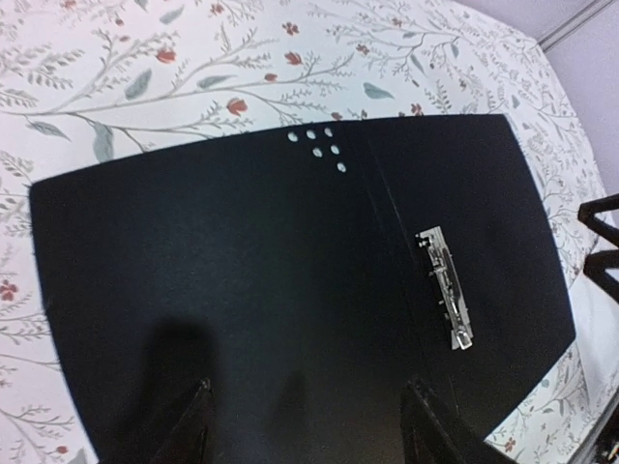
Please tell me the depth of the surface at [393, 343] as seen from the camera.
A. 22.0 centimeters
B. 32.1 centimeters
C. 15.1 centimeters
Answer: A
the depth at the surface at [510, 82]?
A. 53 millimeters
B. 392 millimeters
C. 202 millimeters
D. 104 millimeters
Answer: B
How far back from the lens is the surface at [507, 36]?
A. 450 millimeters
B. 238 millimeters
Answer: A
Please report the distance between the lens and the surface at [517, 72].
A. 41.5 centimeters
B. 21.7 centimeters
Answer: A
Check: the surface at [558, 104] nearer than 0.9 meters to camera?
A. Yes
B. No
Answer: A
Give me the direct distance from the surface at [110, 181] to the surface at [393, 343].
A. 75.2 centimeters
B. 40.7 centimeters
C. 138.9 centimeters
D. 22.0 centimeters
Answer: D
